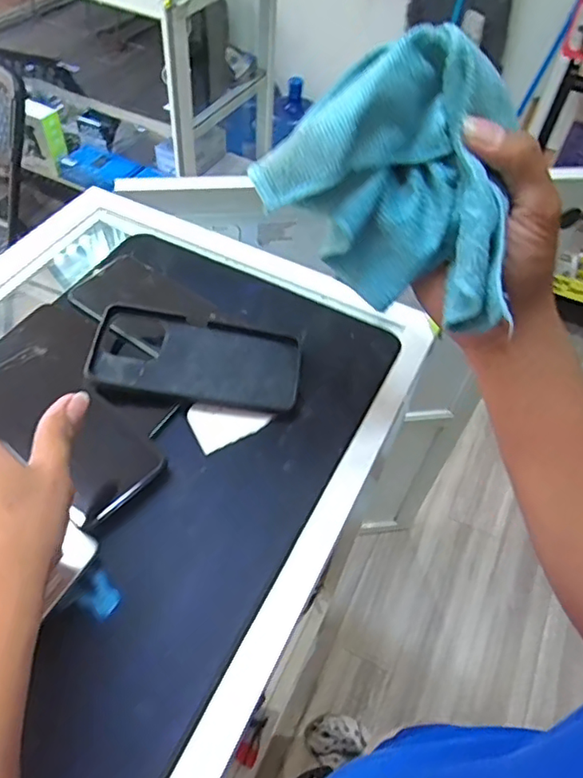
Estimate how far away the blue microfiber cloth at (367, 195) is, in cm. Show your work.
Endpoints: (447, 23), (447, 330)
Actual span ≈ 17.1 cm
Span in pixels = 330 − 23 = 307 px
Focal length ≈ 560 px
Depth = focal length × actual span ÷ span in pixels = 560 × 17.1 ÷ 307 = 31.2 cm
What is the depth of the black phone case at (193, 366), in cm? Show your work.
Endpoints: (90, 348), (300, 377)
Actual span ≈ 17.3 cm
Span in pixels = √((300 − 90)² + (377 − 348)²) = 212 px
Depth = focal length × actual span ÷ span in pixels = 560 × 17.3 ÷ 212 = 45.7 cm
